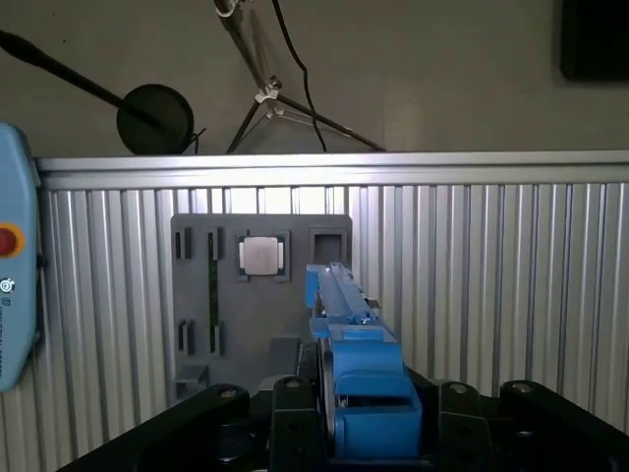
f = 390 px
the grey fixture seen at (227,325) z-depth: 451 mm
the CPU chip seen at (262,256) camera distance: 430 mm
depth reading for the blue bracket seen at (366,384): 98 mm
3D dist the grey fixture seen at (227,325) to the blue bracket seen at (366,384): 377 mm
